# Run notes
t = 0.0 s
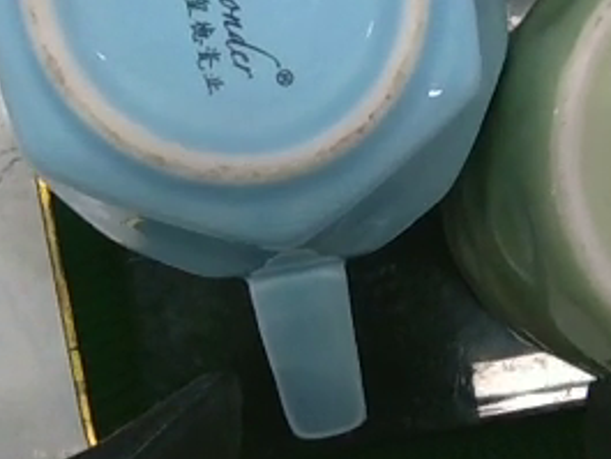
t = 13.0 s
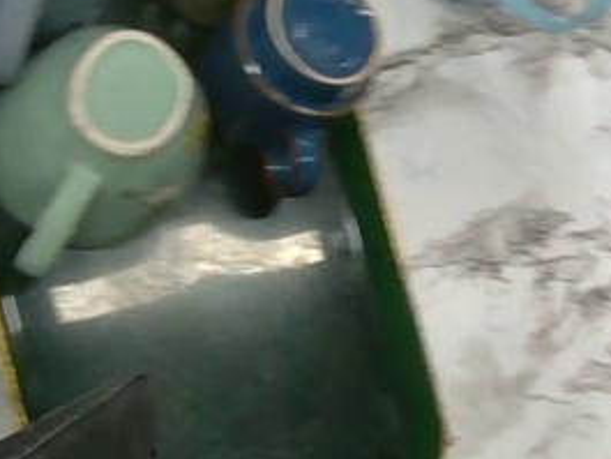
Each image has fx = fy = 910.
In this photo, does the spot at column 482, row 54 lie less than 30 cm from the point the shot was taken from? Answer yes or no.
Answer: no
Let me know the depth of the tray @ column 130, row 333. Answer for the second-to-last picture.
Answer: Its depth is about 22.4 cm.
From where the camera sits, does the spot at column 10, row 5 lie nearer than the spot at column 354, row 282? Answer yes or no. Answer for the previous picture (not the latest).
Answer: yes
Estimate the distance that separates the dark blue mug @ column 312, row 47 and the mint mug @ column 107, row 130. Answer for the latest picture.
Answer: Looks like 8.6 cm.
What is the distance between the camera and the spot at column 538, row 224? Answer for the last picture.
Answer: Roughly 50.5 cm from the viewpoint.
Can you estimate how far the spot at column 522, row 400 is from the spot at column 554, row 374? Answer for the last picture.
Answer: Straight line: 2.7 cm.
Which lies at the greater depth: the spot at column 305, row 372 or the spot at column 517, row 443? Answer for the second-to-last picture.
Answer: I think the spot at column 517, row 443.
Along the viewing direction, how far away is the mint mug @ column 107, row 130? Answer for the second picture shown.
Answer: Around 34.9 cm.
